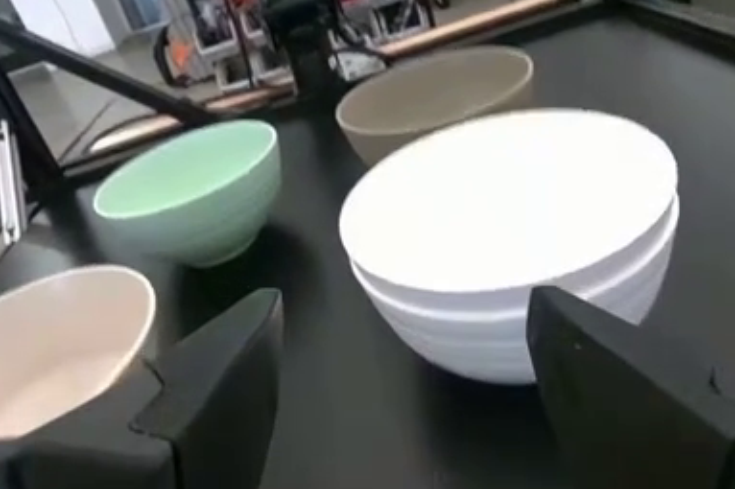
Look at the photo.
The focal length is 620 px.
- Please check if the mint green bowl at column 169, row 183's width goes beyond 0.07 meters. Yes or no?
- yes
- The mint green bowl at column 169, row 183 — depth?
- Looks like 540 millimeters.
